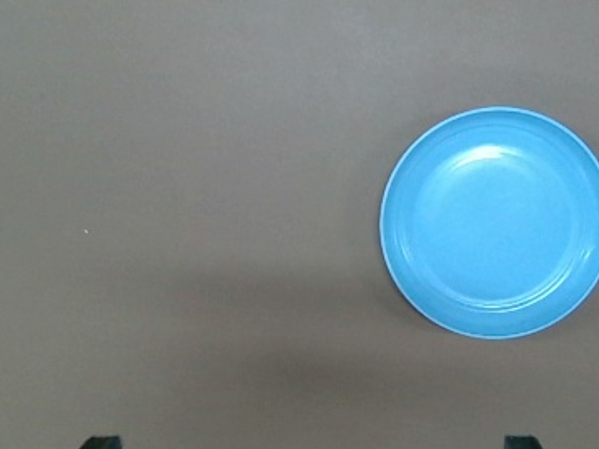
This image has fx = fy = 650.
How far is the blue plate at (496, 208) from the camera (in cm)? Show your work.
Actual size ≈ 19.6 cm
Edges: (446, 120), (548, 324)
Size in the image = √((548 − 446)² + (324 − 120)²) = 228 px
Distance from the camera = focal length × actual size ÷ size in the image = 650 × 19.6 ÷ 228 = 55.9 cm
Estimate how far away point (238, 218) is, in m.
0.570
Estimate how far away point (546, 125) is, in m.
0.536
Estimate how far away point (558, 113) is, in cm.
55.7
